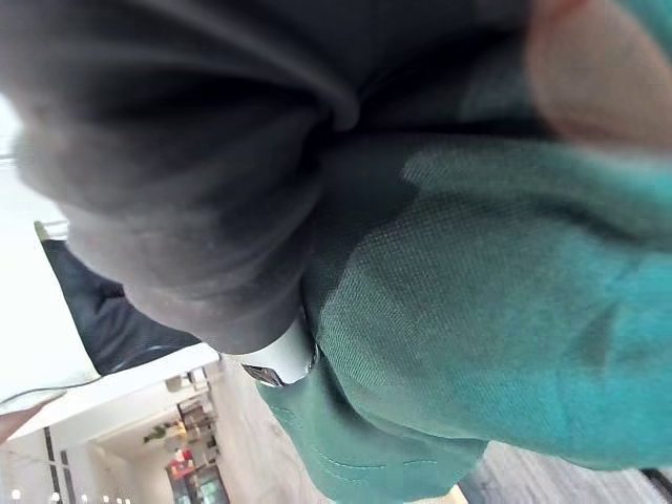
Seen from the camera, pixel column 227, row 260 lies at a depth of 6 cm.
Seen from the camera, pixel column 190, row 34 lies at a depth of 4 cm.
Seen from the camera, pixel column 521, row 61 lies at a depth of 6 cm.
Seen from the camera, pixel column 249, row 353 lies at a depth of 8 cm.
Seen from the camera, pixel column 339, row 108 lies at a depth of 6 cm.
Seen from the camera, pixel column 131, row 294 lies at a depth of 7 cm.
